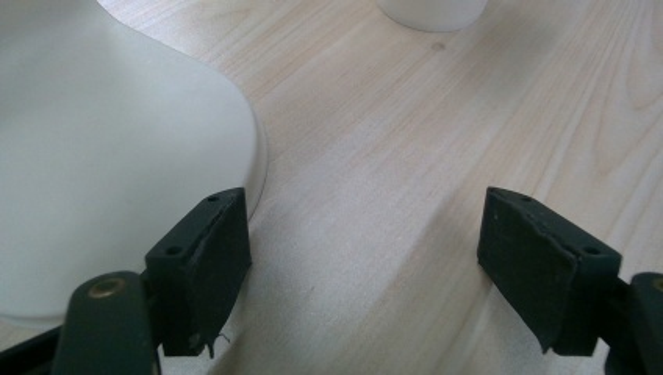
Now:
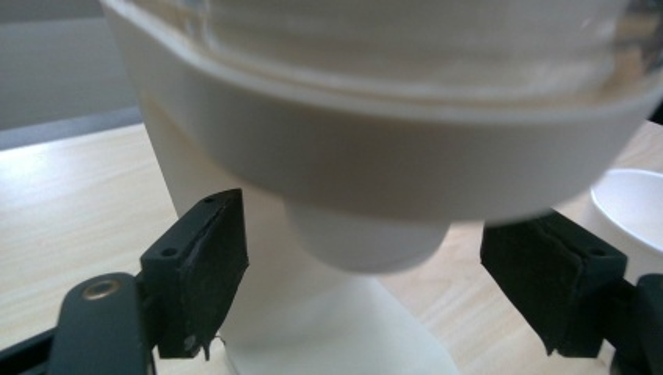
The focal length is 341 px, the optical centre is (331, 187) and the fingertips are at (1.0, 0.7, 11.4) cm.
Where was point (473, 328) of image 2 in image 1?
[277, 54]
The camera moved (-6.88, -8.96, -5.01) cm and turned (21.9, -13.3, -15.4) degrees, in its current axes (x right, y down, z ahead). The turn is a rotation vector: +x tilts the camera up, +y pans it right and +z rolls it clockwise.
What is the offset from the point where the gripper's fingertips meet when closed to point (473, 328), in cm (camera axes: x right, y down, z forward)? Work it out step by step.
In image 1: (277, 54)
Lens distortion: small
Corrected for the turn = (277, 54) rotated by (-21.9, 13.3, 15.4) degrees = (375, 191)
Shift in y = 191 - 328 = -137 px
Pixels from centre = 191 - 187 = 4 px
Depth = (focal length × move down - pixels from centre × move ahead) / shift = (341 × (-8.96) - 4 × (-5.01)) / (-137) = (-3055.36 - (-20.04)) / (-137) = -3035.32 / (-137) = 22.2 cm
Right of the camera = (x - centre x) × depth / focal length = (473 - 331) × 22.2 / 341 = 9.2 cm
Down from the camera = (y - centre y) × depth / focal length = (328 - 187) × 22.2 / 341 = 9.2 cm
From the fingertips = (right, down, depth) - fingertips = (9.2, 9.2, 22.2) - (1.0, 0.7, 11.4) = (8.2, 8.5, 10.8) cm
Between the fingers? no
